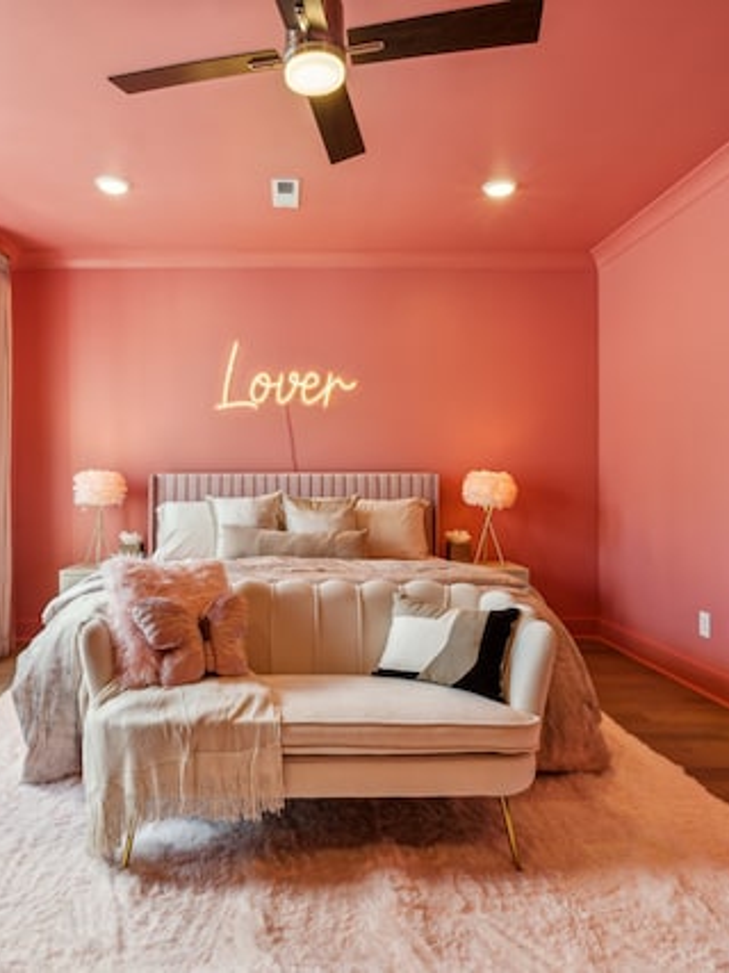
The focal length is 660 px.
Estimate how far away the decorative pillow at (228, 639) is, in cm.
254.3
